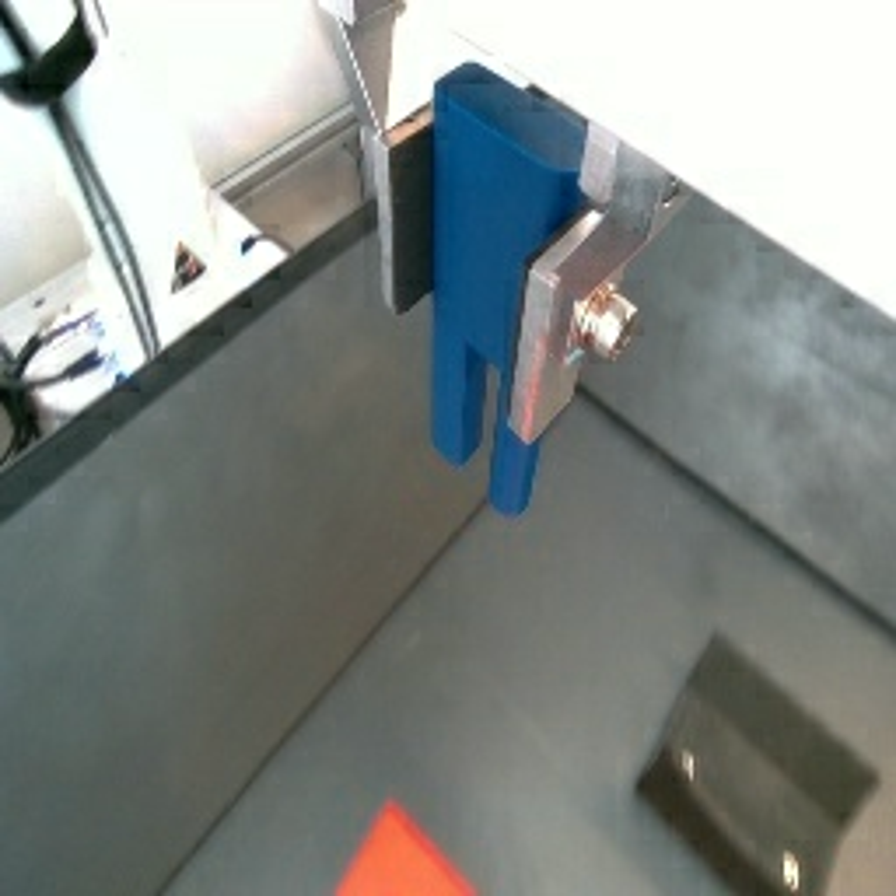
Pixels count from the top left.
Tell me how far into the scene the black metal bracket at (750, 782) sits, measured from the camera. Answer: 39.5 centimetres
